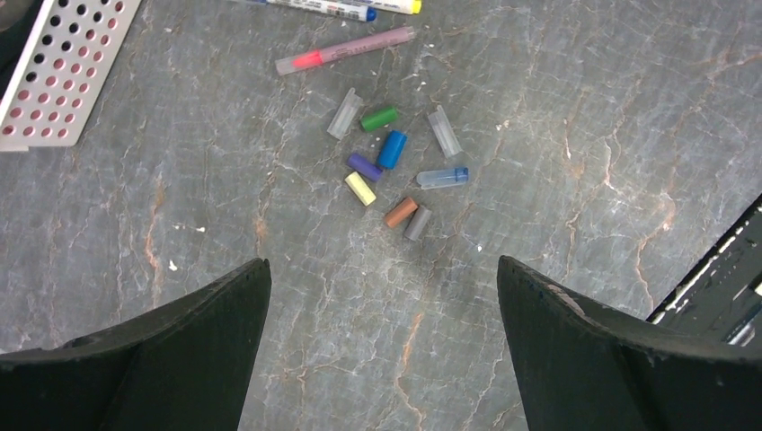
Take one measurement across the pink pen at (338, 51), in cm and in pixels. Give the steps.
Actual size ≈ 11.9 cm
Edges: (277, 68), (414, 32)
Apparent size = √((414 - 277)² + (68 - 32)²) = 142 px
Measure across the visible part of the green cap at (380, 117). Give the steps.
Actual size ≈ 3.2 cm
Edges: (362, 126), (396, 111)
Apparent size = √((396 - 362)² + (126 - 111)²) = 37 px
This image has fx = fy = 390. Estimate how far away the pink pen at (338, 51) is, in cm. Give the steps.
Distance from the camera = focal length · actual size / apparent size = 390 · 11.9 / 142 = 32.7 cm
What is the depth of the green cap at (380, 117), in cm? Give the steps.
Distance from the camera = focal length · actual size / apparent size = 390 · 3.2 / 37 = 33.7 cm
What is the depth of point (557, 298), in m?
0.099
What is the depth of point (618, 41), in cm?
31.6
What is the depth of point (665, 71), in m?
0.317
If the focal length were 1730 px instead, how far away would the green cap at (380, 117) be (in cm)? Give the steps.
Distance from the camera = focal length · actual size / apparent size = 1730 · 3.2 / 37 = 149.6 cm
